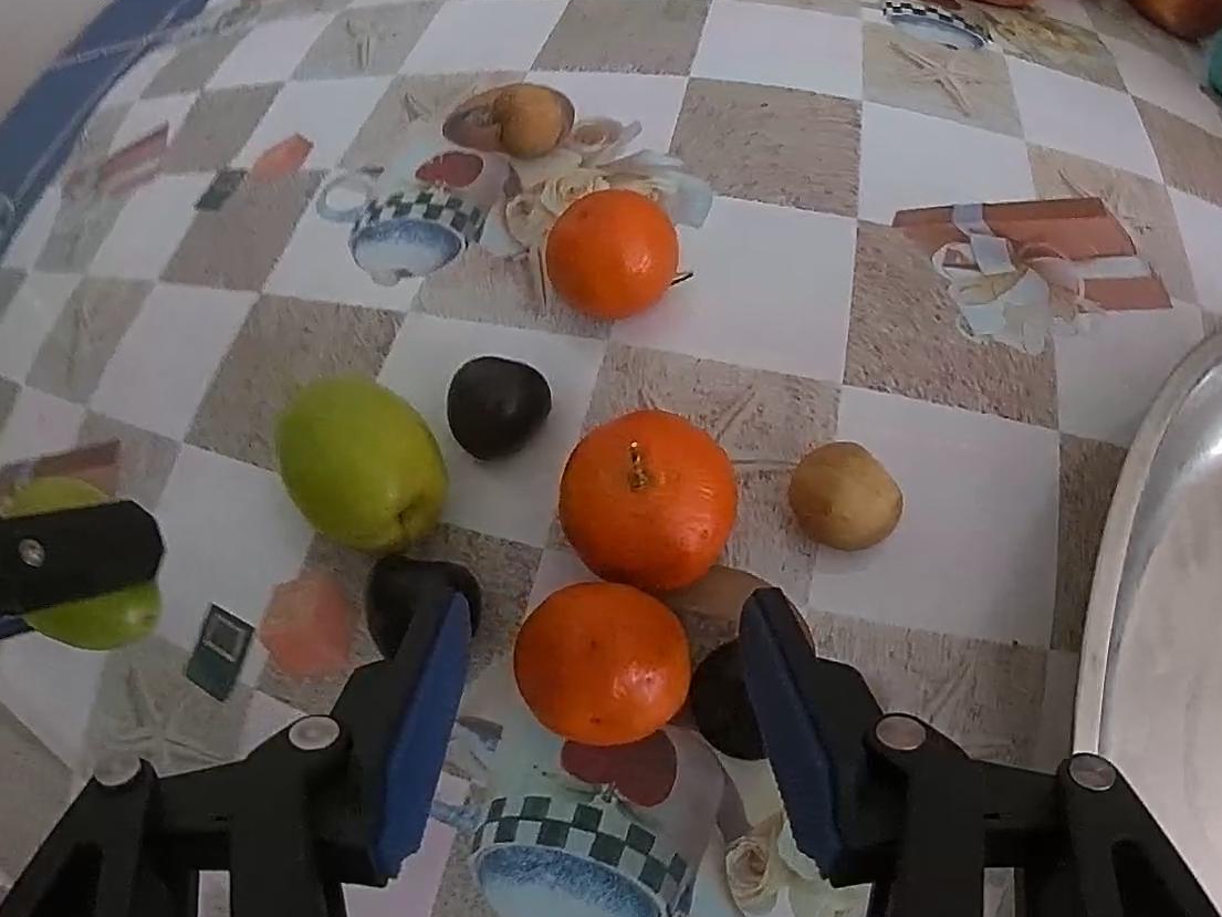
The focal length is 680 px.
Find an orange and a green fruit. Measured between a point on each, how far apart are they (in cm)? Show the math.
Orange: pixel (598, 656), depth: about 12.2 cm
Green fruit: pixel (358, 461), depth: about 14.8 cm
Offset in the image plane: about 6.5 cm
Depth offset = 14.8 - 12.2 = 2.6 cm
Total distance = sqrt(offset in the image plane^2 + depth offset^2) = sqrt(6.5^2 + 2.6^2) = 7.0 cm
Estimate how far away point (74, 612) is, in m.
0.114
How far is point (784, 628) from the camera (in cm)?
9.6
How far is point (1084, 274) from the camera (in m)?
0.176
